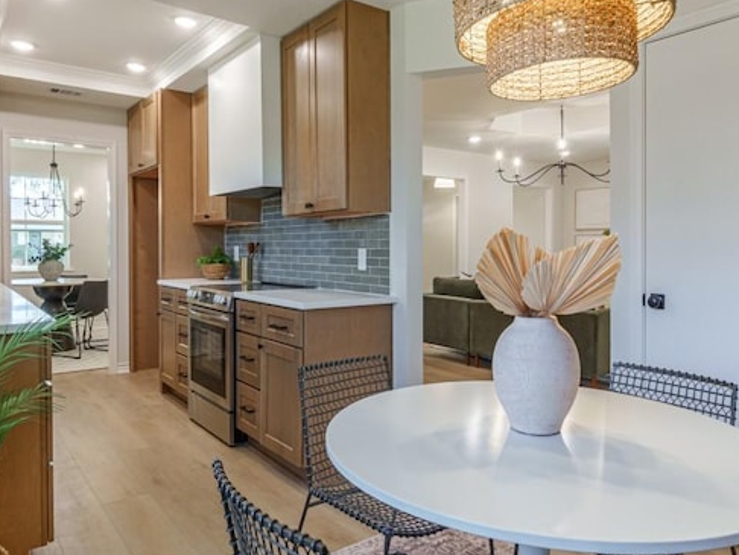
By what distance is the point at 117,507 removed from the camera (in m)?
2.65

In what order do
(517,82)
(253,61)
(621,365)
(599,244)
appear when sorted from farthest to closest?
(253,61) > (621,365) > (517,82) > (599,244)

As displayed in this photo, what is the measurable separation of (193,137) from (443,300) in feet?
10.1

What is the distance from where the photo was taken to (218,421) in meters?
3.57

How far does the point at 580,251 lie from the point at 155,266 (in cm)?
508

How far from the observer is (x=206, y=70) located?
435cm

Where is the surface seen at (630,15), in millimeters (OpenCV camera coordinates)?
(661, -664, 1409)

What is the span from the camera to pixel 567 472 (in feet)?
3.58

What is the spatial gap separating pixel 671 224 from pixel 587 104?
373cm

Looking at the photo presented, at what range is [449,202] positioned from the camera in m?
8.86

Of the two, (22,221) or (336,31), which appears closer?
(336,31)

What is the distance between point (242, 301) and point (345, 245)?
29.7 inches

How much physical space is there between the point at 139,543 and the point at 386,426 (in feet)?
5.13

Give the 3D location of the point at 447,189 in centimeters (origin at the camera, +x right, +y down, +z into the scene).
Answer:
(123, -139, 878)

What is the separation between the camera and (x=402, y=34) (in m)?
3.15

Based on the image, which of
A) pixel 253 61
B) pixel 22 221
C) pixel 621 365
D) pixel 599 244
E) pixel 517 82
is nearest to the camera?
pixel 599 244

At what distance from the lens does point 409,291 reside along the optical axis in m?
3.12

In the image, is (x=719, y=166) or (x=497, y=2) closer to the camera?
(x=497, y=2)

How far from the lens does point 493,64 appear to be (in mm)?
1512

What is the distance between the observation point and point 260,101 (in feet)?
11.9

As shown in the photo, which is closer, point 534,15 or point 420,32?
point 534,15

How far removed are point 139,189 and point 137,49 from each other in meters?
1.61

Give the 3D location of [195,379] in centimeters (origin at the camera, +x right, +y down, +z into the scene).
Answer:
(-121, 70, 388)
